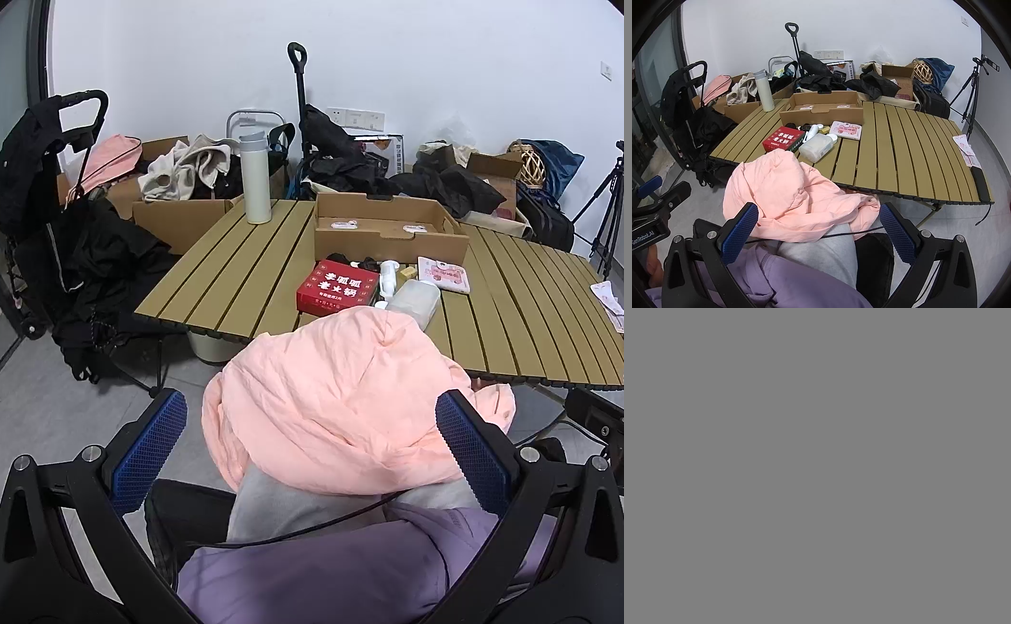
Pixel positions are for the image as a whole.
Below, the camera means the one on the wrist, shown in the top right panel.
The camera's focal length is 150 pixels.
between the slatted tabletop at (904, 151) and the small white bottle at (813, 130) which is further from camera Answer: the small white bottle
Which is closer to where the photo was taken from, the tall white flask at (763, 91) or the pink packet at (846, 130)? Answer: the pink packet
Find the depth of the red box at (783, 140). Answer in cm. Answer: approximately 45.8 centimeters
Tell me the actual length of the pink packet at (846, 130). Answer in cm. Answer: approximately 10.6 centimeters
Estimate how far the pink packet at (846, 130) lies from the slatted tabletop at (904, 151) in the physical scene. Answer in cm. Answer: approximately 21.0 centimeters
